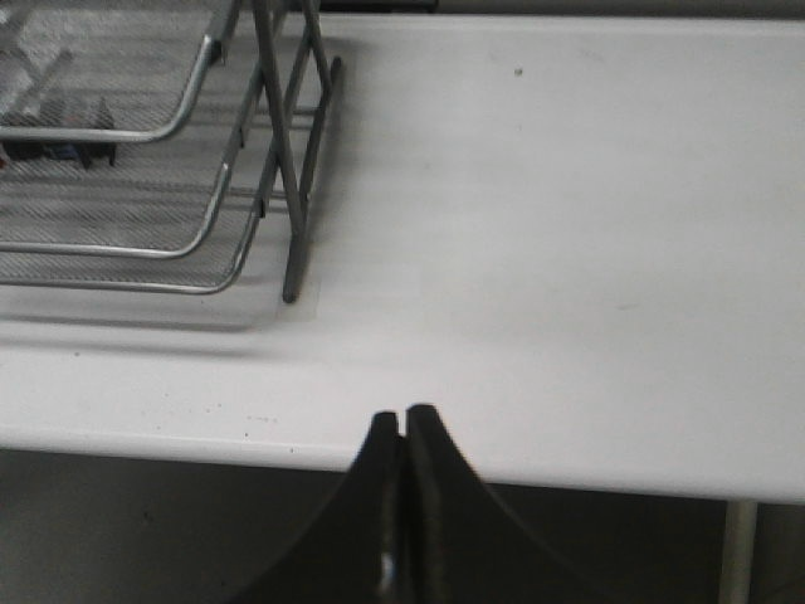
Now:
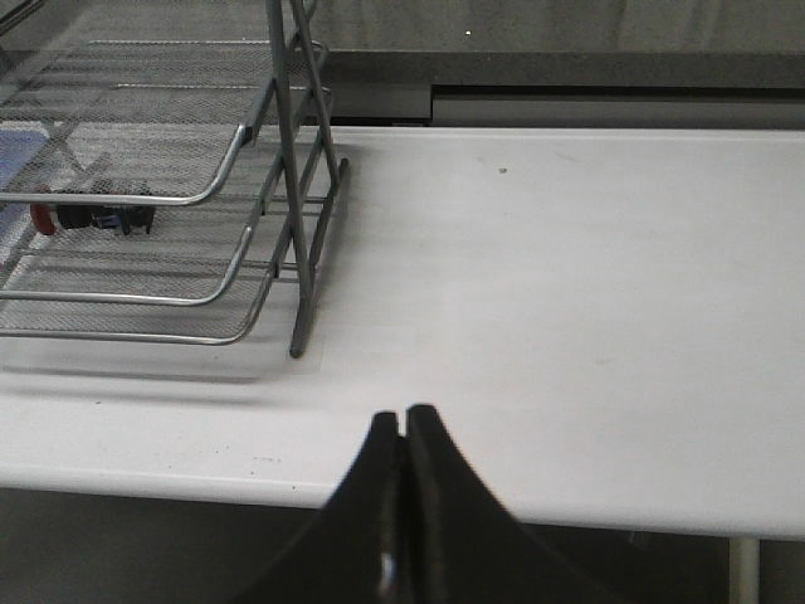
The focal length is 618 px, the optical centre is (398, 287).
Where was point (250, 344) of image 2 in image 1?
[239, 286]
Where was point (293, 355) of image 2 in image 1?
[286, 300]
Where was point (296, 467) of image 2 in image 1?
[293, 427]
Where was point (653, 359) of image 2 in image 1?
[681, 303]
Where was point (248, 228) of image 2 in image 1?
[225, 165]
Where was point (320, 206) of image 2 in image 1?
[310, 120]
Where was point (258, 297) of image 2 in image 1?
[243, 241]
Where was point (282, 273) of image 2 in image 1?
[270, 205]
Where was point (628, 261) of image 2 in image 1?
[658, 185]
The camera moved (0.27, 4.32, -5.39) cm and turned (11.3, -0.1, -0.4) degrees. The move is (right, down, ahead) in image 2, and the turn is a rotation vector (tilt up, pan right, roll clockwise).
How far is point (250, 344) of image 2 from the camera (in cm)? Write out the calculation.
Same point in image 1: (239, 286)
Lens distortion: small
With the camera's turn undone = (239, 286) rotated by (-11.3, 0.1, 0.4) degrees = (237, 408)
Shift in y = 408 - 344 = 64 px
Pixels from centre = 408 - 287 = 121 px
Depth = (focal length * move down - pixels from centre * move ahead) / shift = (618 * 4.32 - 121 * (-5.39)) / 64 = (2669.76 - (-652.19)) / 64 = 3321.95 / 64 = 51.9 cm
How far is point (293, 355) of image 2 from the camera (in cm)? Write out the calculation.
Same point in image 1: (286, 300)
Lens distortion: small
With the camera's turn undone = (286, 300) rotated by (-11.3, 0.1, 0.4) degrees = (284, 423)
Shift in y = 423 - 355 = 68 px
Pixels from centre = 423 - 287 = 136 px
Depth = (focal length * move down - pixels from centre * move ahead) / shift = (618 * 4.32 - 136 * (-5.39)) / 68 = (2669.76 - (-733.04)) / 68 = 3402.8 / 68 = 50.0 cm
